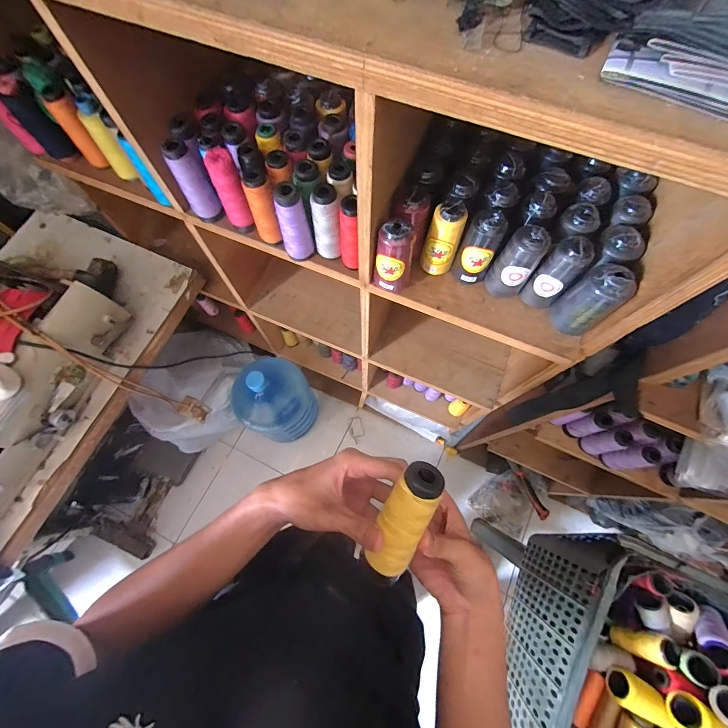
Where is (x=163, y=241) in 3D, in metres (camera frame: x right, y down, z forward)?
(-0.555, -0.338, 0.902)

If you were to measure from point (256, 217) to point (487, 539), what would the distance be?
1.336 meters

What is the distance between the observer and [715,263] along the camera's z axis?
0.292 m

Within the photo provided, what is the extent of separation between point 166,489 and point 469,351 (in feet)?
4.083

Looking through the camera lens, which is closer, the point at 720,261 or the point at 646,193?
the point at 720,261

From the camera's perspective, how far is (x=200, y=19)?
0.260m

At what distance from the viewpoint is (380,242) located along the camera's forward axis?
0.417 m

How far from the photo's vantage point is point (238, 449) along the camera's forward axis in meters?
1.362

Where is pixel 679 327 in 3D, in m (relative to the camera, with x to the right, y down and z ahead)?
(0.400, -0.047, 0.413)

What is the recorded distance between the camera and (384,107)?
0.907 ft

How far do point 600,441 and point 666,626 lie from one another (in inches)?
14.41

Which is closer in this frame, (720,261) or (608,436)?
(720,261)

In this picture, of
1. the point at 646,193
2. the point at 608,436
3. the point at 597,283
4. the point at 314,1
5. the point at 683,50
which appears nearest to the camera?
the point at 683,50

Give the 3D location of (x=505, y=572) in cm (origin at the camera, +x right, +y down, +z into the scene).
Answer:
(50.4, 74.4, 116.5)

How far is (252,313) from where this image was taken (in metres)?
0.852

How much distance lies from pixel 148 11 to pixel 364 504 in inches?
18.50

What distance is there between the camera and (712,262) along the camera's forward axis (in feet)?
0.963

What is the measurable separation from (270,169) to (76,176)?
0.487m

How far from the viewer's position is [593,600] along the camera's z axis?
561 millimetres

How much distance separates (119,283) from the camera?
78.2 centimetres

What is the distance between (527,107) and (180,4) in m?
0.279

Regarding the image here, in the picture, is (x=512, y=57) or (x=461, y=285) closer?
(x=512, y=57)

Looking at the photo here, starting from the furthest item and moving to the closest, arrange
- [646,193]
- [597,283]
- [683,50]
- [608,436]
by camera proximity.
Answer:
1. [608,436]
2. [646,193]
3. [597,283]
4. [683,50]
